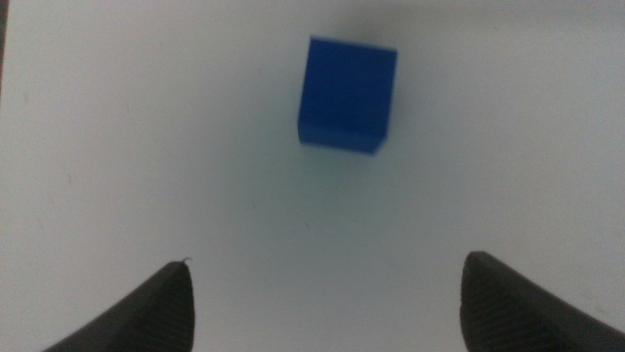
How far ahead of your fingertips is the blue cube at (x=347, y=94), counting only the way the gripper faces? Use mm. 137 mm
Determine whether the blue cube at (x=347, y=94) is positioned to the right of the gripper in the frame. yes
